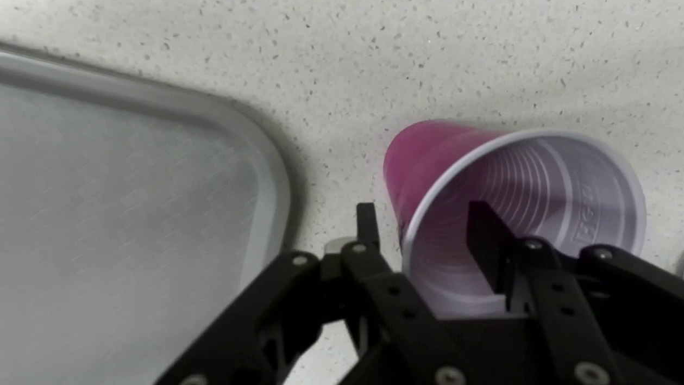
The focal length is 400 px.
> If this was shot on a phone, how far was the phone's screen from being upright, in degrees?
69°.
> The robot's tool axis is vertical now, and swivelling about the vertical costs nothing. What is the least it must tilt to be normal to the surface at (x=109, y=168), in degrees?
1°.
